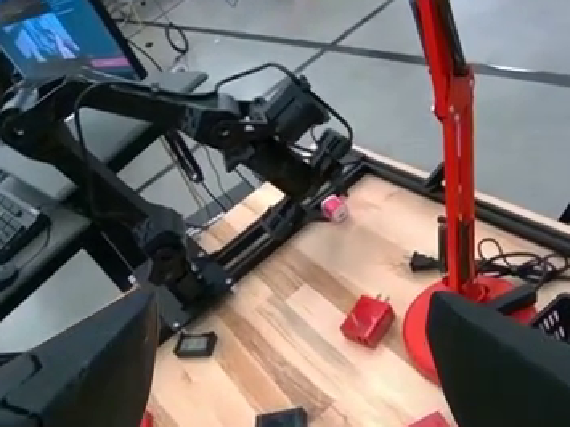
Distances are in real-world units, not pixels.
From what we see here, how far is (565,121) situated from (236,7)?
401.8 centimetres

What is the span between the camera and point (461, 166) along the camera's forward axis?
507 mm

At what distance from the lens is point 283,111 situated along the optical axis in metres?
0.70

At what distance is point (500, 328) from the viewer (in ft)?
0.28

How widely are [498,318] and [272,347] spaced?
0.66 metres

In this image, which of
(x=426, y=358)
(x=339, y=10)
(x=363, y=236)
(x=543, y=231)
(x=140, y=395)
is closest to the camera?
(x=140, y=395)

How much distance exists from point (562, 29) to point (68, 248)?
8.545 ft

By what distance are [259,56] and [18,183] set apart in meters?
3.03

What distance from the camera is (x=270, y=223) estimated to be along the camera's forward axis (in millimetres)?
906

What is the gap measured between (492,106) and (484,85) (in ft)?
0.67

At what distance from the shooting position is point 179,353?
2.547 feet

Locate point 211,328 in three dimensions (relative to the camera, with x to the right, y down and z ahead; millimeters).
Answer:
(-117, 179, 803)

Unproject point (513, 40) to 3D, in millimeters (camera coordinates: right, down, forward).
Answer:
(1161, -883, 2761)

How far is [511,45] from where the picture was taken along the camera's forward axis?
2742 mm

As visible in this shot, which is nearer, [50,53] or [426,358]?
[426,358]

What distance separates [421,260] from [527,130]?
1738 mm

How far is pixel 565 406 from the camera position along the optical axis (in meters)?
0.07

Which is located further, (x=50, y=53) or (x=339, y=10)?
(x=339, y=10)

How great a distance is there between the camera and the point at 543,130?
2164mm

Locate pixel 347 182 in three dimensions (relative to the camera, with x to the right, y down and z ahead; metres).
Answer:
(0.107, -0.054, 0.921)

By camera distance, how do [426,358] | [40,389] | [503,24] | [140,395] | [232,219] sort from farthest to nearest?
[503,24] → [232,219] → [426,358] → [140,395] → [40,389]

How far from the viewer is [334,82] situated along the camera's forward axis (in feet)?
10.63

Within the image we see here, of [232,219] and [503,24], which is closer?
[232,219]
